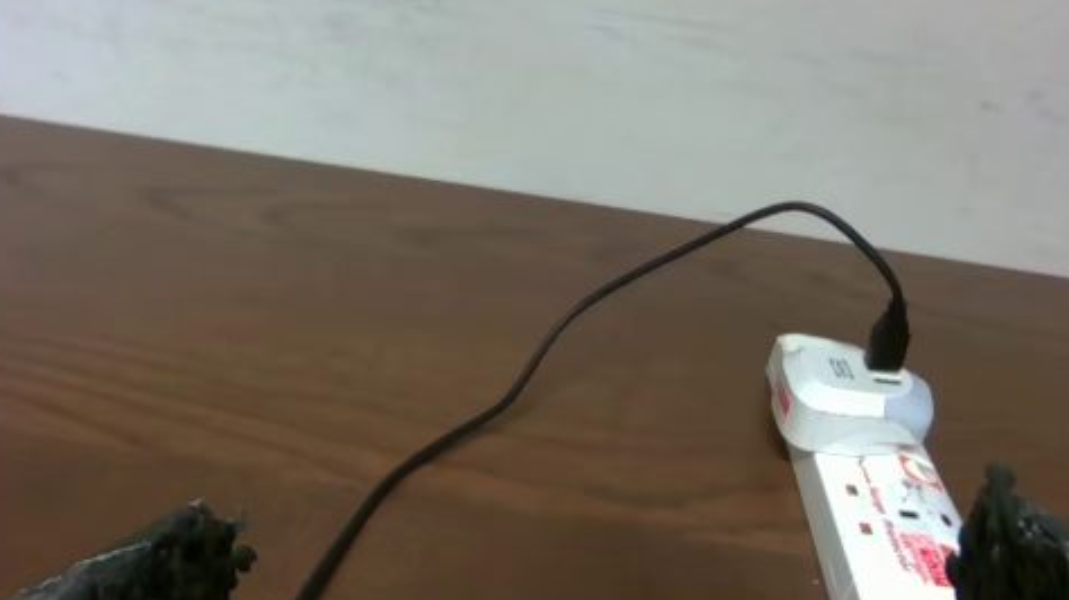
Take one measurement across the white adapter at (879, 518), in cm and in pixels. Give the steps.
Actual size ≈ 6.0 cm
Edge pixels: (812, 535), (950, 502)
Size in the image = √((950 - 812)² + (535 - 502)²) = 142 px
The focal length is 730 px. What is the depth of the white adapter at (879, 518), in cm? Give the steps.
Distance = focal length · actual size / size in the image = 730 · 6.0 / 142 = 30.8 cm
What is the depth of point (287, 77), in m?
0.58
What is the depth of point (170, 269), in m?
0.45
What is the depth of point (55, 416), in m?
0.34
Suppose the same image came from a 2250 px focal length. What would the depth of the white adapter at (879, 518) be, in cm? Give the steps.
Distance = focal length · actual size / size in the image = 2250 · 6.0 / 142 = 95.1 cm
